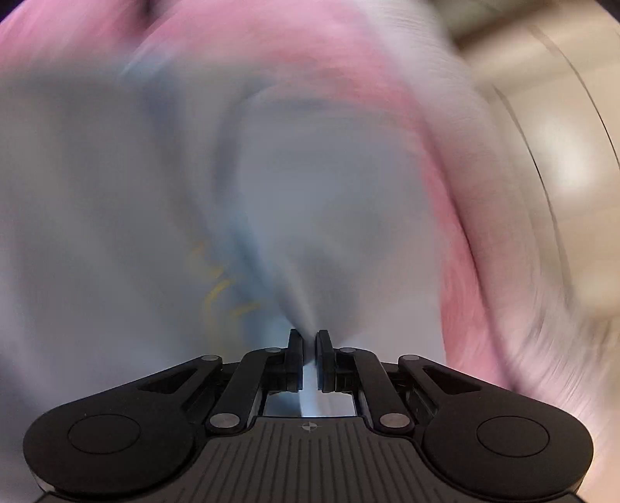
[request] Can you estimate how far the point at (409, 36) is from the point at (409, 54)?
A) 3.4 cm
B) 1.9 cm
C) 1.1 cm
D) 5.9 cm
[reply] D)
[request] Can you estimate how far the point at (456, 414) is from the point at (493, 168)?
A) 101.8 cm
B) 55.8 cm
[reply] B)
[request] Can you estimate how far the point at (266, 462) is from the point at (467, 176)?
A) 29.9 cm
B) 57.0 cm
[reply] B)
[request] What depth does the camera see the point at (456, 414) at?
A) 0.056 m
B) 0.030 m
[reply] A)
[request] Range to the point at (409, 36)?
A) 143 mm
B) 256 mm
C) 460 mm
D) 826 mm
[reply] C)
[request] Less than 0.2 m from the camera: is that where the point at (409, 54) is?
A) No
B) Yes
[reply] A)
